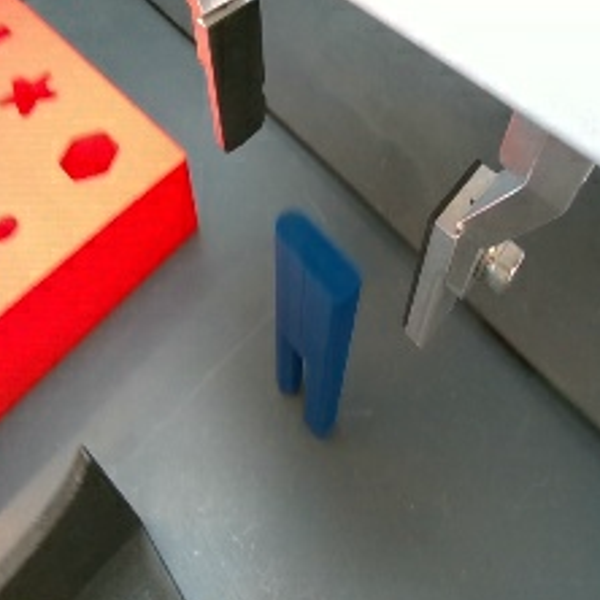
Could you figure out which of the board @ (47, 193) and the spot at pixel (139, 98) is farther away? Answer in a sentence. Ranking the board @ (47, 193) and the spot at pixel (139, 98) by depth, the farther comes out as the spot at pixel (139, 98).
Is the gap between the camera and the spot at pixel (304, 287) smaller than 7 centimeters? nope
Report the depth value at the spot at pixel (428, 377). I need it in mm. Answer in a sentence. From the viewpoint of this photo, the spot at pixel (428, 377) is 255 millimeters away.
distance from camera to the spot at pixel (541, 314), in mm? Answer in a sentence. Measured from the camera, the spot at pixel (541, 314) is 248 millimeters away.
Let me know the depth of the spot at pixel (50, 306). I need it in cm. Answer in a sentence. The spot at pixel (50, 306) lies at roughly 22.8 centimeters from the camera.
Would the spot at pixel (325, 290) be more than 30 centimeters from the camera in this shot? nope
